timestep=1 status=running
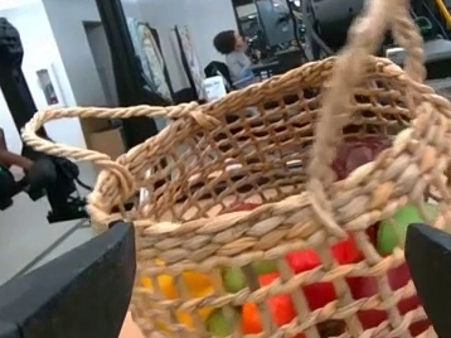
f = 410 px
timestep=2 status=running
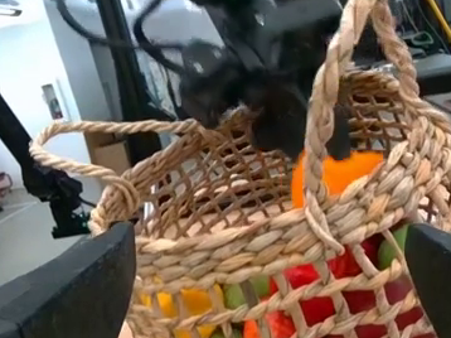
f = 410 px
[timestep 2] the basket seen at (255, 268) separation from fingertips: 8.7 cm
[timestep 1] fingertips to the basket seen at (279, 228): 7.8 cm
